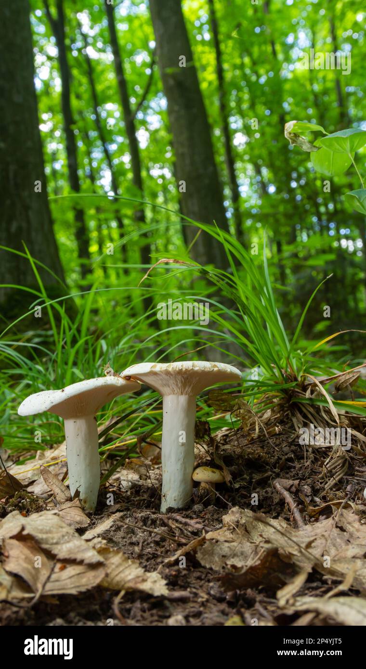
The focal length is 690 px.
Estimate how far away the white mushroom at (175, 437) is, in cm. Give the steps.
Edges: (181, 361), (181, 508)
Real size ≈ 9.8 cm
Apparent size = 508 - 361 = 147 px
Distance from the camera = focal length * real size / apparent size = 690 * 9.8 / 147 = 46.0 cm
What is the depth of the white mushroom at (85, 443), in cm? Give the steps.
Edges: (134, 380), (86, 509)
Real size ≈ 9.2 cm
Apparent size = sqrt((134 - 86)^2 + (509 - 380)^2) = 138 px
Distance from the camera = focal length * real size / apparent size = 690 * 9.2 / 138 = 46.0 cm
